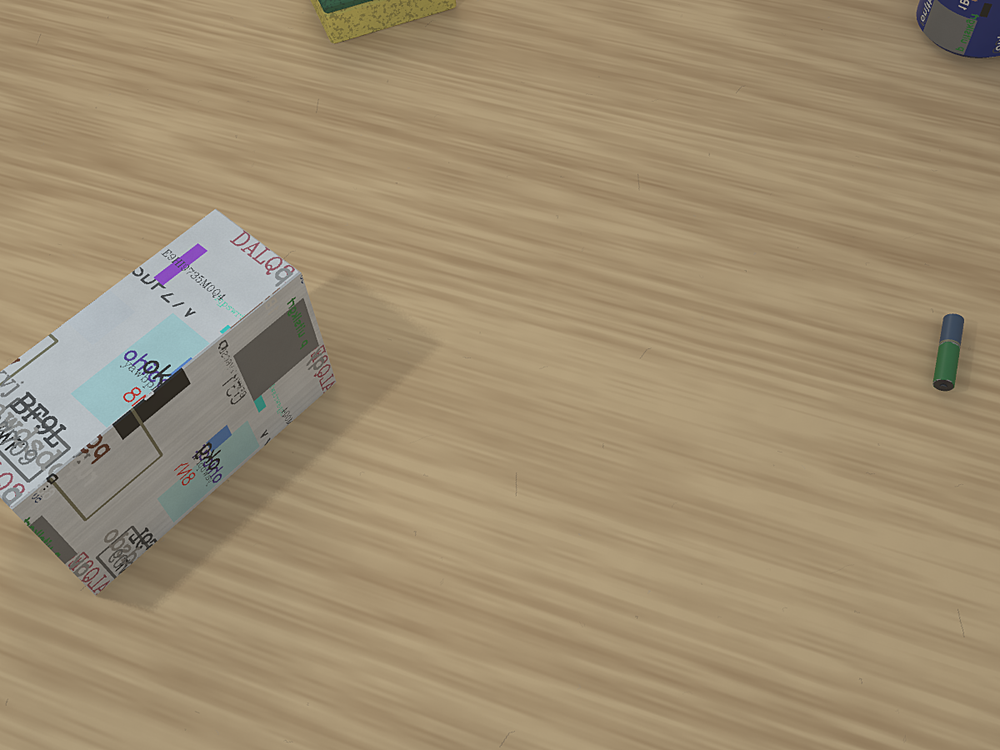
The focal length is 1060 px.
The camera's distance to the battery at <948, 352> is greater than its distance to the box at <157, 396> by 9.0 cm.
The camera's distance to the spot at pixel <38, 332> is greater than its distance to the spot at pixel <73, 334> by 12.0 cm.
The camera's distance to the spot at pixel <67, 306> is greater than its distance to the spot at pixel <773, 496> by 8.4 cm.
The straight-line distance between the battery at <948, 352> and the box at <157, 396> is 39.1 cm.
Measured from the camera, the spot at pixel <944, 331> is 55.9 cm away.
